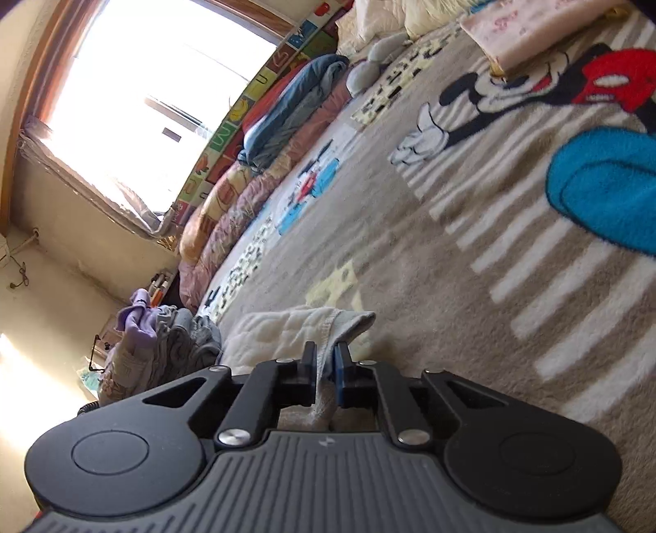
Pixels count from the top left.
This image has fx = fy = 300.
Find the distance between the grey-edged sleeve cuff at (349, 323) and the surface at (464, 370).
Looks like 5.7 cm.

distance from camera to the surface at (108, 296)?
I'd say 199.8 cm.

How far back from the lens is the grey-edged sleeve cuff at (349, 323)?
It's 14.2 cm away.

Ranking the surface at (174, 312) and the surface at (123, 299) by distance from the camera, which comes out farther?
It would be the surface at (123, 299).

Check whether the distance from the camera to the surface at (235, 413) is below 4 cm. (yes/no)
no

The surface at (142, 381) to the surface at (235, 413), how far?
That's roughly 52.1 cm.

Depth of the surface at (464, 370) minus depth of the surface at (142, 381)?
Estimated -34.1 cm.

